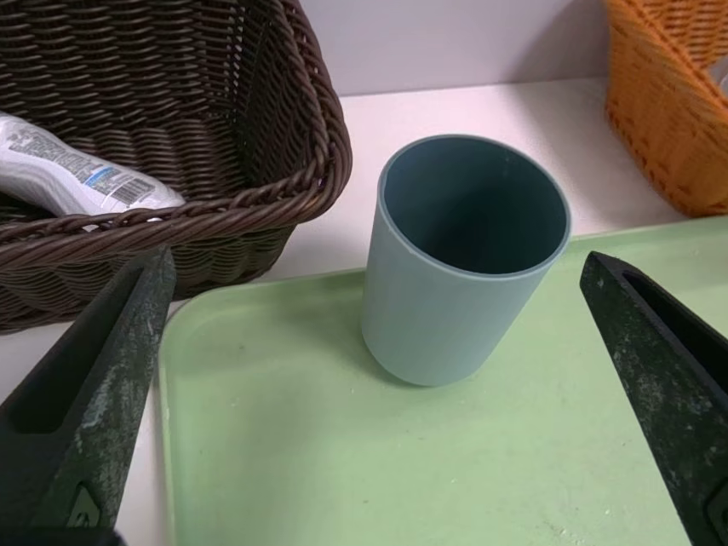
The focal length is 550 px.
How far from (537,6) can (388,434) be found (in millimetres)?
311

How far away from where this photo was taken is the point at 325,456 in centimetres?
24.5

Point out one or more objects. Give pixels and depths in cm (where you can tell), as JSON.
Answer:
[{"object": "tray", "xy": [386, 485], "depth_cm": 24.1}, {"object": "teal-grey cup", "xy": [462, 261]}, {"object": "slim white bottle", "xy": [71, 178], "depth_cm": 26.6}]

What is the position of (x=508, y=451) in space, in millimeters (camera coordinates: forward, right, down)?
(257, 67, 83)

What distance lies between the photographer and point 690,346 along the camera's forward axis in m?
0.10

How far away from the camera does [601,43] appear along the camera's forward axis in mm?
429

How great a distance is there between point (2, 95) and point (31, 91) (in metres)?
0.02

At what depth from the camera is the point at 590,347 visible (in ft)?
0.97

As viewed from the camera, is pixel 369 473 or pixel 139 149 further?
pixel 139 149

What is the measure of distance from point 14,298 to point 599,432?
273mm

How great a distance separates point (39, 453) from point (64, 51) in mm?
308

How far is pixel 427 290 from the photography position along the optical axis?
0.20 meters

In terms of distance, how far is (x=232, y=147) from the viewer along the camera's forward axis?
1.126ft

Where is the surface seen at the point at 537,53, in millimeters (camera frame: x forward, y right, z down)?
(421, 130, -165)

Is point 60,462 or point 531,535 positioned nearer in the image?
point 60,462

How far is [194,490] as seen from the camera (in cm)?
23.0

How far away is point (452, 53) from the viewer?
1.316 ft

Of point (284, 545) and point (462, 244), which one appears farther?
point (462, 244)
